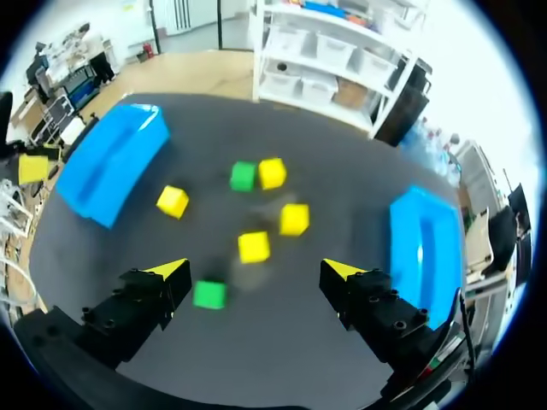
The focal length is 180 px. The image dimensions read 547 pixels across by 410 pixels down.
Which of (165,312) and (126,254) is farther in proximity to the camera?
(126,254)

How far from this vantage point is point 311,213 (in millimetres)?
257

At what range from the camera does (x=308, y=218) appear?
0.253 metres

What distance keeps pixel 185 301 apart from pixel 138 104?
0.501m

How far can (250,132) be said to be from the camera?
0.323 metres

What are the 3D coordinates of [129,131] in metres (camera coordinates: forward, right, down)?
(0.318, -0.315, -0.160)

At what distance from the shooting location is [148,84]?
1.699 metres

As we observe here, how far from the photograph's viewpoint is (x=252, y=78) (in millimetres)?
1728

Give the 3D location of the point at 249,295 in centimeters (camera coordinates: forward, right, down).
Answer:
(20.1, -1.7, 11.9)

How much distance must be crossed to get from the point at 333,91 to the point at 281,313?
1.456 metres

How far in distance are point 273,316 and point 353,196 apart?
0.220m

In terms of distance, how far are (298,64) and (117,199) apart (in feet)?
5.127

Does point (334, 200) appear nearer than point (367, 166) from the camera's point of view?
Yes

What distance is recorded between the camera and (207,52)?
2198 millimetres

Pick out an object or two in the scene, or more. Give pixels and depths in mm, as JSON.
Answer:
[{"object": "yellow cube", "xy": [272, 173], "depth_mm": 250}]

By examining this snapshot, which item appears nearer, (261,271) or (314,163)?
(261,271)

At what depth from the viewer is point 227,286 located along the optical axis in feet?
0.671

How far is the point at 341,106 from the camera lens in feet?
4.379
